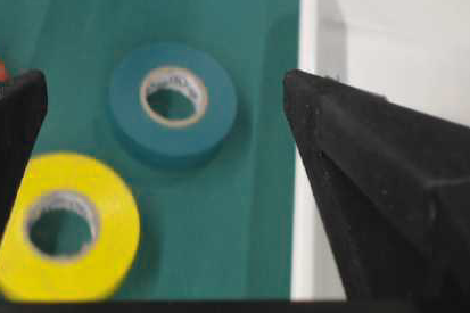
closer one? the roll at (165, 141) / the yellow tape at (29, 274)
yellow tape
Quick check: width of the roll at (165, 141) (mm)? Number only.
68
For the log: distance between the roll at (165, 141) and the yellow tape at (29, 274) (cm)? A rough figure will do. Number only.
9
